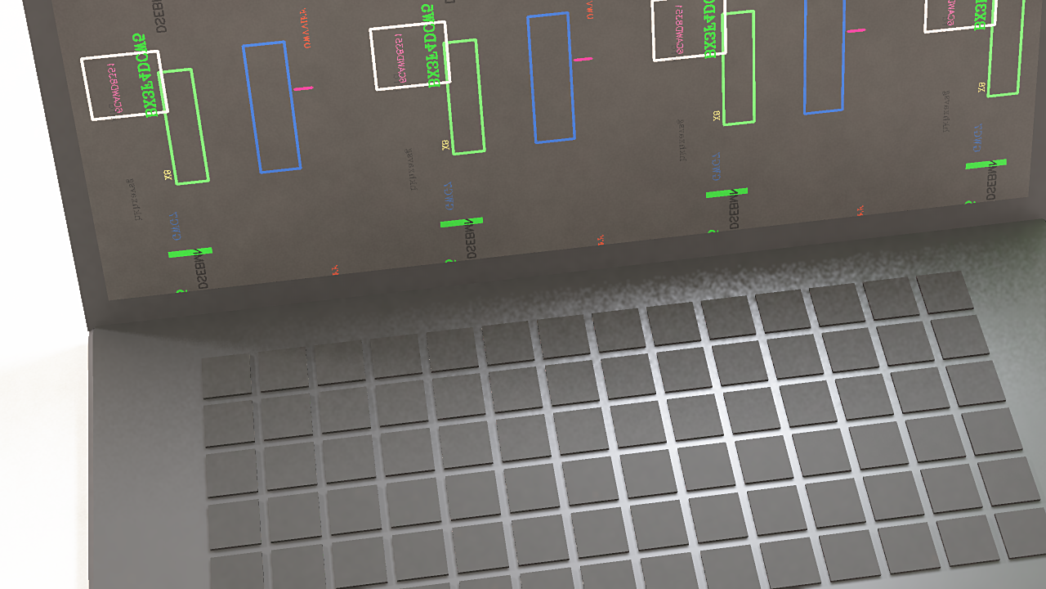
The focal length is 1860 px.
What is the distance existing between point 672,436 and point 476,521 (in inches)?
2.80

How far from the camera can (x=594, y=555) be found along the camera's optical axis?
58.2 centimetres

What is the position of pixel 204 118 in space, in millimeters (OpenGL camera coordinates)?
(-103, 57, -606)

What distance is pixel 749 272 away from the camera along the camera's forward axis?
2.128 ft

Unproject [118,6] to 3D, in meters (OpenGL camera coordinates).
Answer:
(-0.127, 0.090, -0.585)

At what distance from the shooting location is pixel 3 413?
2.065 ft

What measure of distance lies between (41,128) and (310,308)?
144mm

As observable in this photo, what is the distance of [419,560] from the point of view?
0.58m

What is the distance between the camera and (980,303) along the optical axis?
2.102 feet

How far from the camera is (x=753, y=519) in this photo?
1.939 ft

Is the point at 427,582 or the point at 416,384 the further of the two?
the point at 416,384

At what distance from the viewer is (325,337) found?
63.3cm

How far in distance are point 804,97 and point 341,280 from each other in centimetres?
16.9

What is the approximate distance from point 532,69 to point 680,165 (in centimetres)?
6.3

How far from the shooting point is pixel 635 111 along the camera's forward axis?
0.62 metres

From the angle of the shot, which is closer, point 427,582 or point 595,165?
point 427,582

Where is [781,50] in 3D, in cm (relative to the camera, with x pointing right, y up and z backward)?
(8.6, 8.1, -62.0)

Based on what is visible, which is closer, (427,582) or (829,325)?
(427,582)

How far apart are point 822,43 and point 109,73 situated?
0.766 feet

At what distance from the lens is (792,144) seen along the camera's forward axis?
636mm

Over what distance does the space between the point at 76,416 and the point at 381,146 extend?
13.8 centimetres
